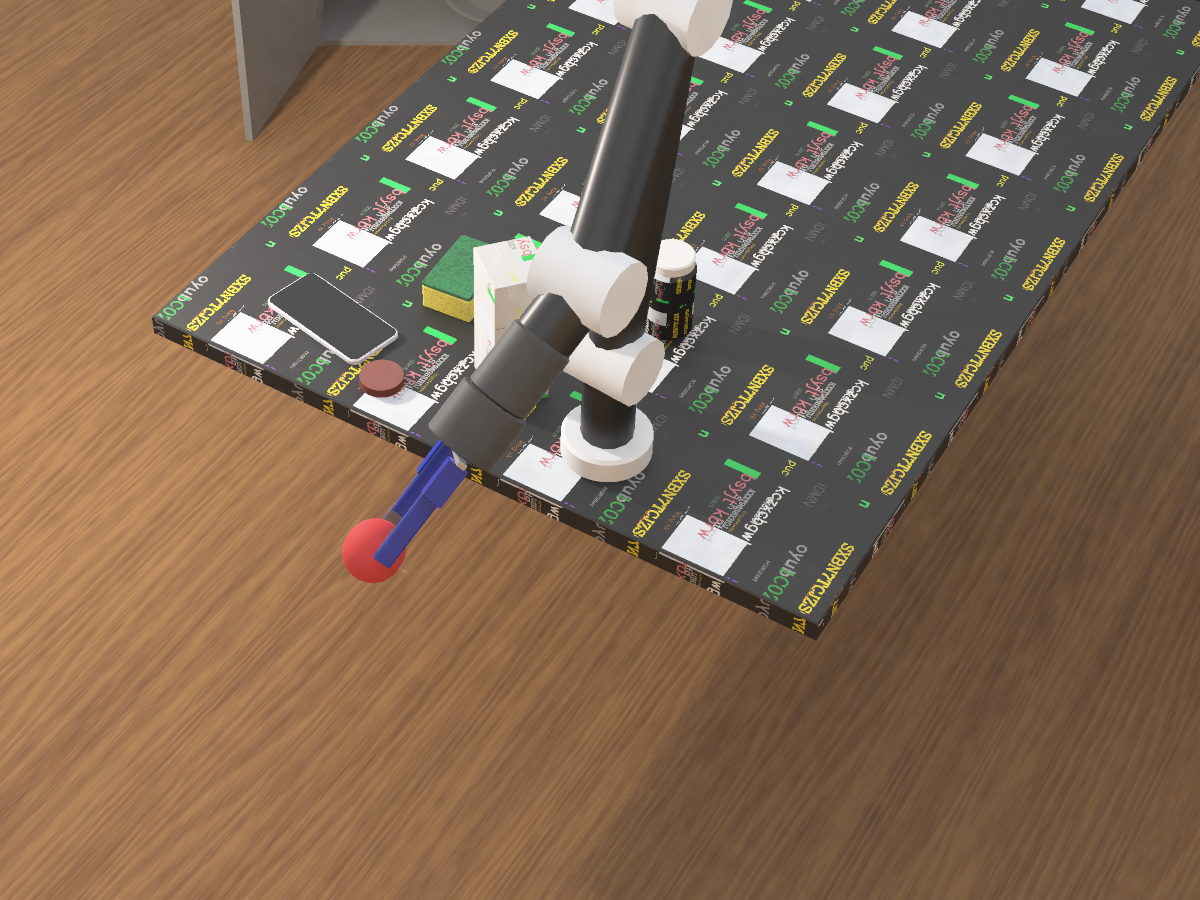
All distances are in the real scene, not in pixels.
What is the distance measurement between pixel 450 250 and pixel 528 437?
302mm

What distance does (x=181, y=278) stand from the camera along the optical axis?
367.1 cm

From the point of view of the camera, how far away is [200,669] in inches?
121.74

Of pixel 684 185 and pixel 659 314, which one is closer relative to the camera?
pixel 659 314

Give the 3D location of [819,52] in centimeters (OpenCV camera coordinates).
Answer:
(31.0, -56.2, 306.4)

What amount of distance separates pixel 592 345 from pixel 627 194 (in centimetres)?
30.1

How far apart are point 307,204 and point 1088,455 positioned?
1.369 m

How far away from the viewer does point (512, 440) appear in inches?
83.64

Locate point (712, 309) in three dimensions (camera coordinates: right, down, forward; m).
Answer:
(0.139, -0.174, 2.680)

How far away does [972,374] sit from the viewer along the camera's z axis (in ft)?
8.578

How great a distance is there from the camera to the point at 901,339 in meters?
2.654

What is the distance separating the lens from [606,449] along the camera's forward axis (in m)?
2.456

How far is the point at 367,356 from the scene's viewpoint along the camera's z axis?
259.2 cm

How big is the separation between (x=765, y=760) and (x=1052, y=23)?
1.137m

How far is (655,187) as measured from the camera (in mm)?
2231

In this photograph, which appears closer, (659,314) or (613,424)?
(613,424)

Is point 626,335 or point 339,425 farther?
point 339,425
